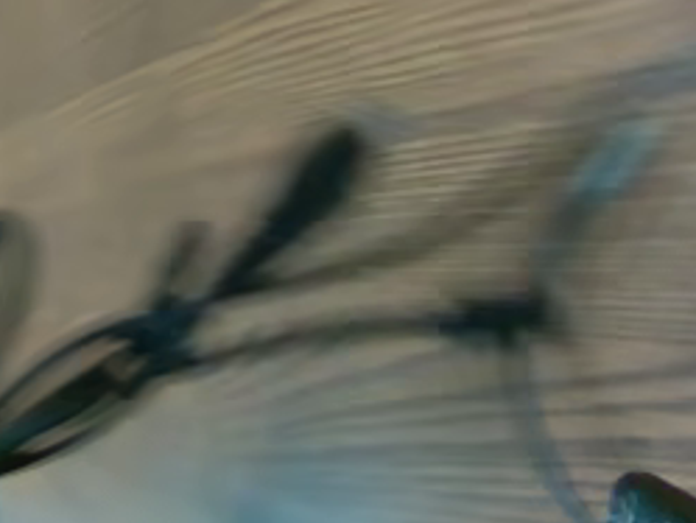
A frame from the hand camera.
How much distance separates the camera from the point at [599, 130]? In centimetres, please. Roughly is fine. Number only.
32
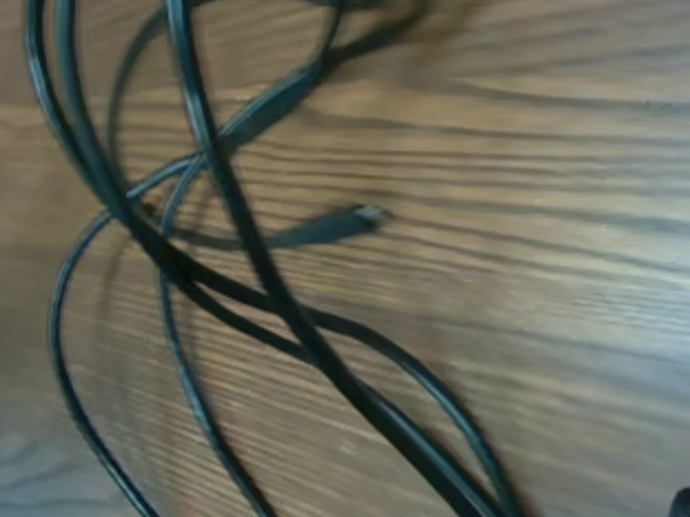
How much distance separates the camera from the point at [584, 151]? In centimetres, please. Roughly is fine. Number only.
20
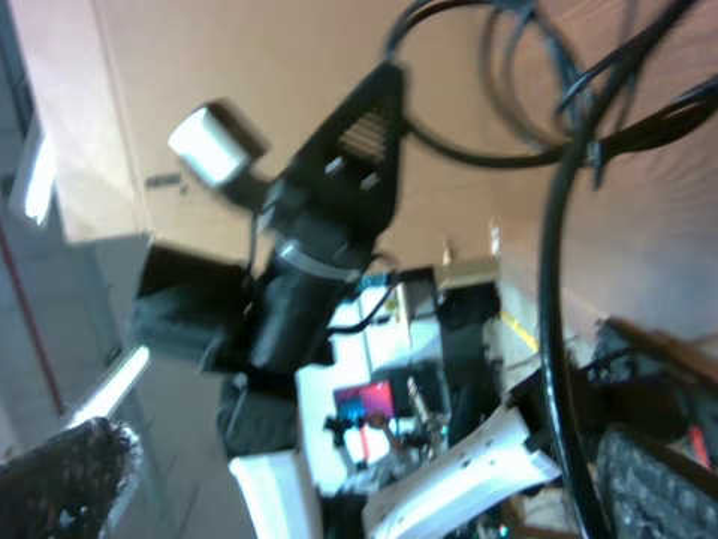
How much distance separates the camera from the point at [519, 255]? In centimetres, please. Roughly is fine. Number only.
86
